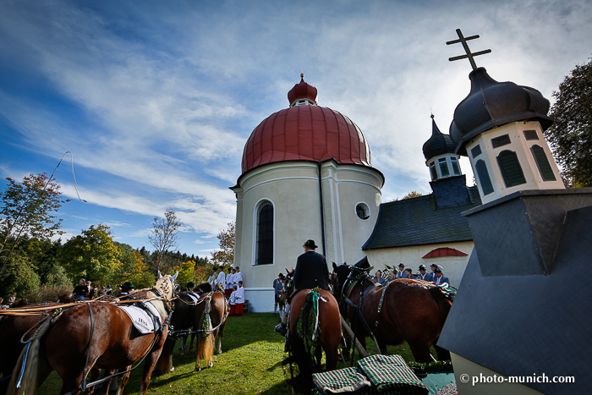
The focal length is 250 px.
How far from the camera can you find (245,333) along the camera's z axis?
26.6 ft

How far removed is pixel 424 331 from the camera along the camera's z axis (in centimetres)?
345

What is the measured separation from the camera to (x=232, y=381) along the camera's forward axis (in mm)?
4375

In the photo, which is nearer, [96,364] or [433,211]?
[96,364]

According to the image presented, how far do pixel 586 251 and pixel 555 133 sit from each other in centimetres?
1415

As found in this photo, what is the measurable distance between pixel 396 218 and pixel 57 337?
14.5m

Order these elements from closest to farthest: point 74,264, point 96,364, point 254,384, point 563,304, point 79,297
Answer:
point 563,304, point 96,364, point 254,384, point 79,297, point 74,264

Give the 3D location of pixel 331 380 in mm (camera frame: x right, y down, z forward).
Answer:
(264, 1342, 1826)

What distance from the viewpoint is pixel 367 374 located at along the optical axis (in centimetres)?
188

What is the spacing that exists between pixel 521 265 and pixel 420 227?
12097mm

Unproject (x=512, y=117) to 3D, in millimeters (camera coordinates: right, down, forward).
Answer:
(2235, -822, 2572)

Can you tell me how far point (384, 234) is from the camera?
542 inches

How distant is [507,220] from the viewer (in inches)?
90.6

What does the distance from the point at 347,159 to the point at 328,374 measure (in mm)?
13909

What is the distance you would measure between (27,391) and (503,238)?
15.9 ft

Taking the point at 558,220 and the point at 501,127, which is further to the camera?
the point at 501,127

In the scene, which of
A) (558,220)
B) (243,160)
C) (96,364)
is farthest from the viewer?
(243,160)

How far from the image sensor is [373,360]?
2.12 m

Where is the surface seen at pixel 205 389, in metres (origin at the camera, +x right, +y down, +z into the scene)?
(-1.50, 3.19, 4.13)

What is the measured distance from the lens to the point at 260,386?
13.6ft

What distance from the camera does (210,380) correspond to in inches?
175

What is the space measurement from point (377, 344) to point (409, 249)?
363 inches

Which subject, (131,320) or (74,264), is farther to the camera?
(74,264)
